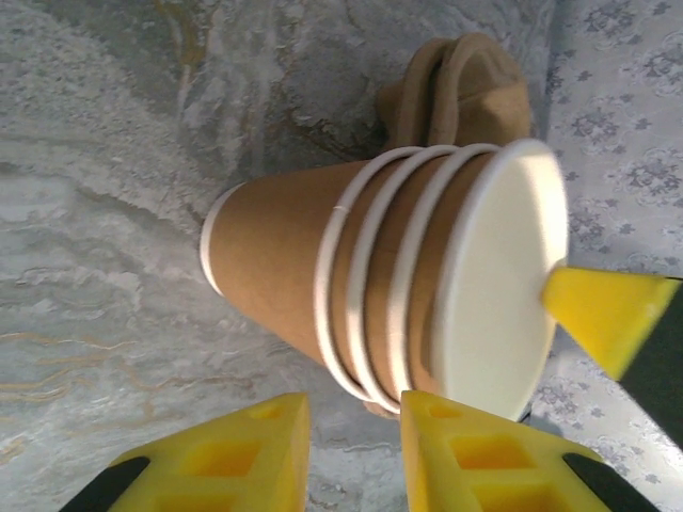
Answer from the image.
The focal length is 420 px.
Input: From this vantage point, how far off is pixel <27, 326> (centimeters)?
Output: 14.4 centimeters.
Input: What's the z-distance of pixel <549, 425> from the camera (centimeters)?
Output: 56.5 centimeters.
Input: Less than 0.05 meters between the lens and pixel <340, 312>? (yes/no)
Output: No.
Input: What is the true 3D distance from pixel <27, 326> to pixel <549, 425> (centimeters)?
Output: 60.7 centimeters.
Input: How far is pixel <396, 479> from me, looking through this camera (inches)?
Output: 13.5 inches.
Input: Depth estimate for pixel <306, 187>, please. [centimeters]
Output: 13.5 centimeters.
